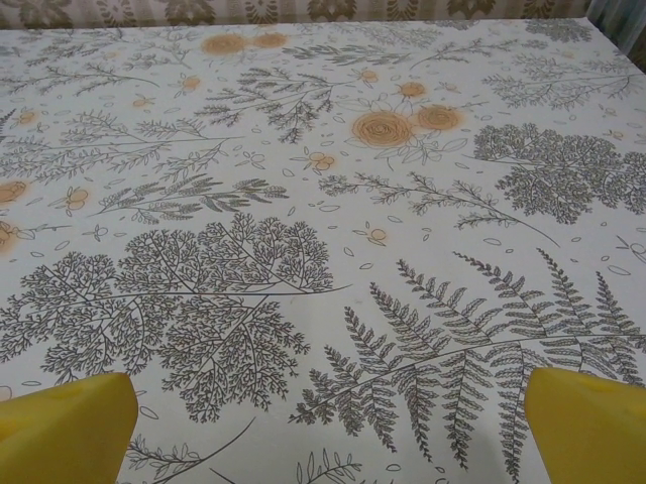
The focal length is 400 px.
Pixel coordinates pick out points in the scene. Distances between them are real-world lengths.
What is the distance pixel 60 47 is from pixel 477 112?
1.184 feet

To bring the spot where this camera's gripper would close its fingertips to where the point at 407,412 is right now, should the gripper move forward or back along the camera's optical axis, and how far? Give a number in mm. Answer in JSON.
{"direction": "forward", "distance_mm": 57}

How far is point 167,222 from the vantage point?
0.215 metres

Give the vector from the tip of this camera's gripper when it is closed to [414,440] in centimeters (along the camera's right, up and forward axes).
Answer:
(3.2, -3.8, 5.2)

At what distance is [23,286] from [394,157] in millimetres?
211

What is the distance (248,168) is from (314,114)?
69 millimetres

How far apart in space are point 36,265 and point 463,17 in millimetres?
431

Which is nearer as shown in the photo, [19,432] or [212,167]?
[19,432]

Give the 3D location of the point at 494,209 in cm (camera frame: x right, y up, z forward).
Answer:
(9.3, 1.8, 21.7)

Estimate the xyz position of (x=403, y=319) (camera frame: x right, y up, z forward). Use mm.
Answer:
(35, -35, 176)

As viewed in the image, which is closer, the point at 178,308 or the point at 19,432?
the point at 19,432

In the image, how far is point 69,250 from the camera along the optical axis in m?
0.203

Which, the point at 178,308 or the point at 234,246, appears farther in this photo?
the point at 234,246

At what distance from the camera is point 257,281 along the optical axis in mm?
189

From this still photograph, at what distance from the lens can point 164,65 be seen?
0.325m

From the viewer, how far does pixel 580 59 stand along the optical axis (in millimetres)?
321

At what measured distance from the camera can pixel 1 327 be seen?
176 millimetres

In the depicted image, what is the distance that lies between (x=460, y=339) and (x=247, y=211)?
0.418 ft

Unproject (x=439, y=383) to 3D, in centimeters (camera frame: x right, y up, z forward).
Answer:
(4.6, -5.7, 15.8)

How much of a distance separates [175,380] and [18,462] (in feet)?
0.338

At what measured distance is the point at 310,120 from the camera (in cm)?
27.2

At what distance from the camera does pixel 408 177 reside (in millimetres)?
234

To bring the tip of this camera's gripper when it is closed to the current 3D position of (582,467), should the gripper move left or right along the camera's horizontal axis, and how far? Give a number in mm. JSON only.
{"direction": "right", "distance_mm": 48}

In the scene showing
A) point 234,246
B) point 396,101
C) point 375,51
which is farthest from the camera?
point 375,51

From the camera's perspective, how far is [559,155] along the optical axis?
24.5 cm

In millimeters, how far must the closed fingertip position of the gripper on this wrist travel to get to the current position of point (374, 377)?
72

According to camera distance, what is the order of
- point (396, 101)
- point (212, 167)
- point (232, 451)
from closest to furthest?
1. point (232, 451)
2. point (212, 167)
3. point (396, 101)
